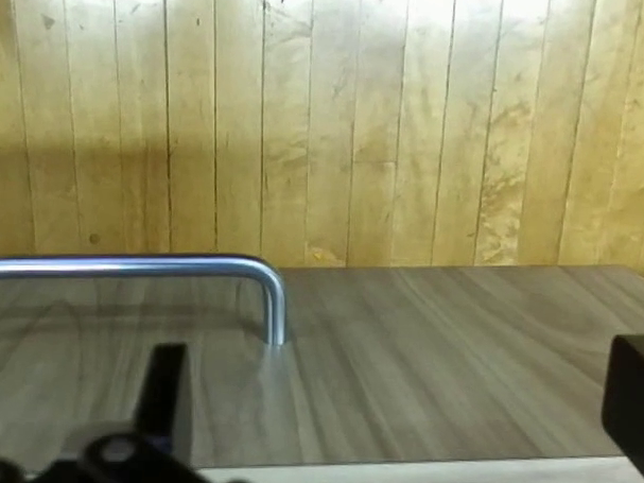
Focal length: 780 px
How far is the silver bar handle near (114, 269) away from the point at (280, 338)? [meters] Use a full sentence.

Between the silver bar handle near (114, 269) and the point at (280, 338), the distance is 0.062 m.

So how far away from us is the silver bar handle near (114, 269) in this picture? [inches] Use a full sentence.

From where the picture was taken, the silver bar handle near (114, 269) is about 10.3 in away.

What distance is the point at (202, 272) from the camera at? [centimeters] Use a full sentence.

The distance between the lens and the point at (202, 272) is 26.3 cm.

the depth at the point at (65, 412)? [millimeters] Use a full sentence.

From where the picture was taken, the point at (65, 412) is about 211 mm away.

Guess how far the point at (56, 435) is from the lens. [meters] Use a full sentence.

The depth of the point at (56, 435) is 0.199 m.

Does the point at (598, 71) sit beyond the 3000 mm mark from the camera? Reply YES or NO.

NO

